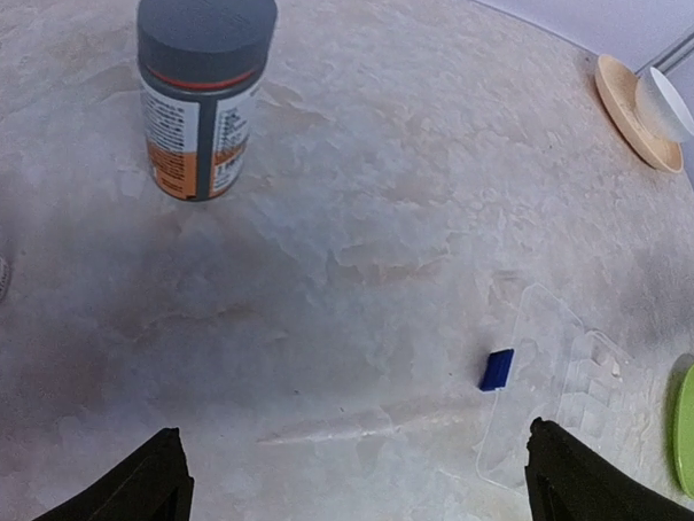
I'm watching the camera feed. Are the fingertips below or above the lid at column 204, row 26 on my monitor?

In the picture, the fingertips are below the lid at column 204, row 26.

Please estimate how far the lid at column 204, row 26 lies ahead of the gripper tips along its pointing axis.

7.4cm or so.

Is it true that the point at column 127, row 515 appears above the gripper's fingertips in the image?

No.

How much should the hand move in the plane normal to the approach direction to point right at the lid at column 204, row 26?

It's 5.0cm left and 10.4cm up in the gripper's frame.

